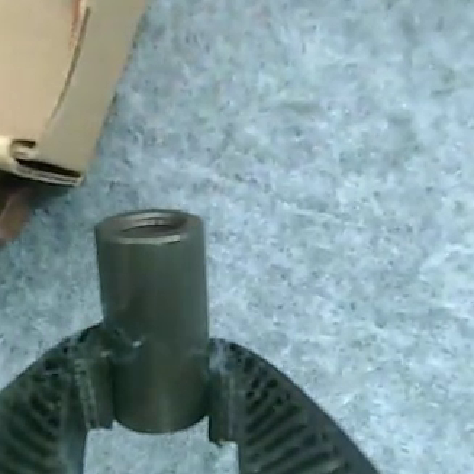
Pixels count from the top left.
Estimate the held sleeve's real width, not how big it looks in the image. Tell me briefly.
Just about 16 mm.
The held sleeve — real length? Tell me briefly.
36 mm.
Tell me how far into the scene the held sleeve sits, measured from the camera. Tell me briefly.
Depth: 96 mm.
